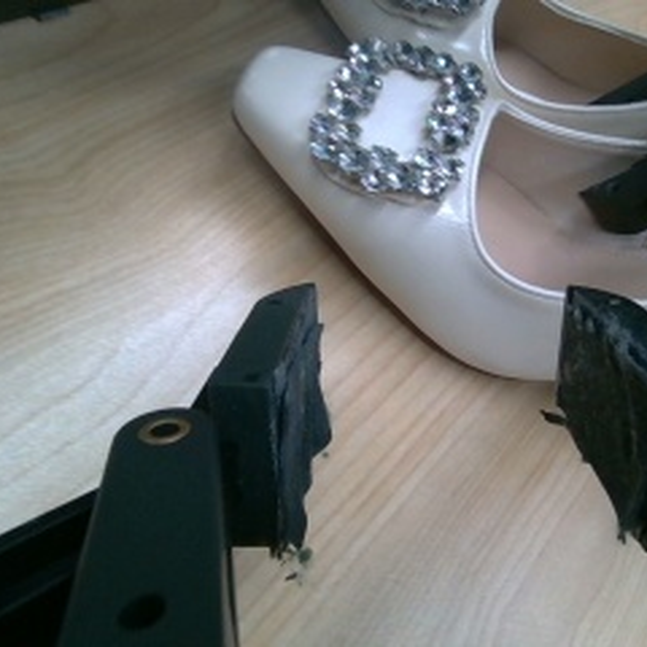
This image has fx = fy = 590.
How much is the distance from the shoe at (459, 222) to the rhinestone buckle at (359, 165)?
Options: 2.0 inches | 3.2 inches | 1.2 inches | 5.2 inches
1.2 inches
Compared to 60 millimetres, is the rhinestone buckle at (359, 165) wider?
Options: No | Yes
No
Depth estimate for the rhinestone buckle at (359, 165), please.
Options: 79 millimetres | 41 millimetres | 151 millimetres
151 millimetres
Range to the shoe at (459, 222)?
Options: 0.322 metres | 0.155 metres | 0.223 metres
0.155 metres
